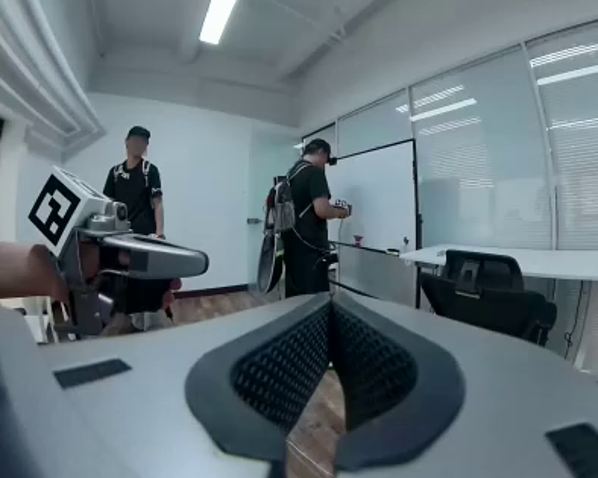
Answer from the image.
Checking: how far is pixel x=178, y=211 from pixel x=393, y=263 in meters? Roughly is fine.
Between pixel x=178, y=211 and pixel x=393, y=263, the distance is 2.5 m.
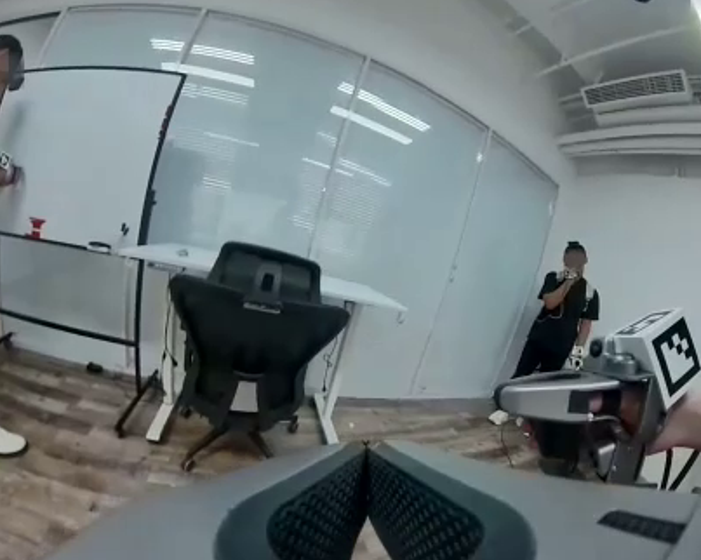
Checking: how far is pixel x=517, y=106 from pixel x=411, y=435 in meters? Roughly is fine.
Between pixel x=517, y=106 and pixel x=411, y=435, the distance is 2.8 m.
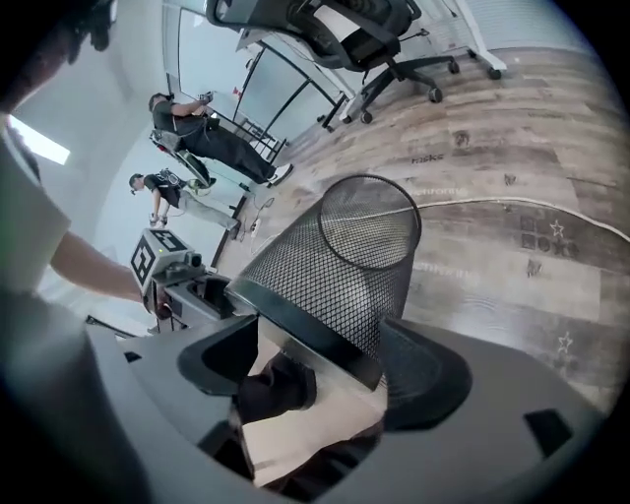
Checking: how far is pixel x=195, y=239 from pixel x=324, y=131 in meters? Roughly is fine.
Between pixel x=195, y=239 and pixel x=324, y=131, the distance is 2.6 m.
